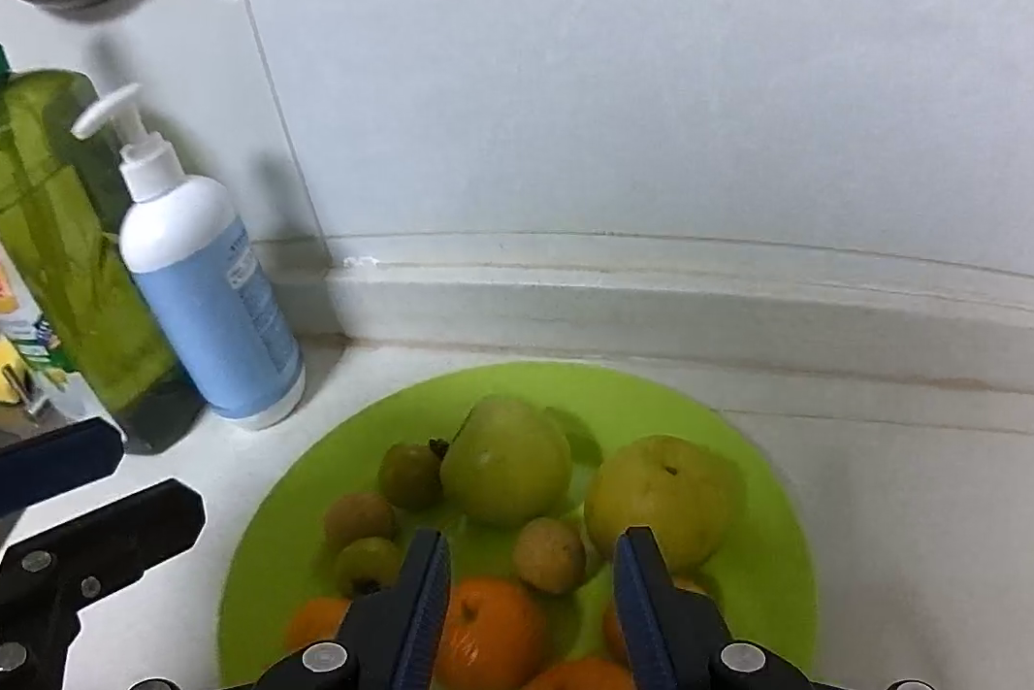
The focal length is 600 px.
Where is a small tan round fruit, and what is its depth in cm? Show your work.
Pixel: (547, 554)
Opposite edges: (514, 543), (585, 567)
Span in the image = √((585 - 514)² + (567 - 543)²) = 75 px
True span ≈ 2.6 cm
Depth = focal length × true span / span in the image = 600 × 2.6 / 75 = 20.8 cm
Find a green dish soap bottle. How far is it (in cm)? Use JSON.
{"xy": [29, 274], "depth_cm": 20.5}
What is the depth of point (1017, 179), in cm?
18.9
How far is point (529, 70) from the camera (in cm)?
22.5
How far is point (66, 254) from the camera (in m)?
0.22
